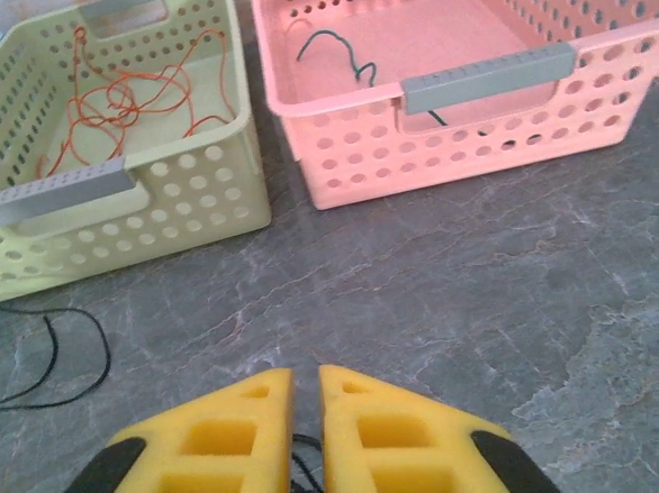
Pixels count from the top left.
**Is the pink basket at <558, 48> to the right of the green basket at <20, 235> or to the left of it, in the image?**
right

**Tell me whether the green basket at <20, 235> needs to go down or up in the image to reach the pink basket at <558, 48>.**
up

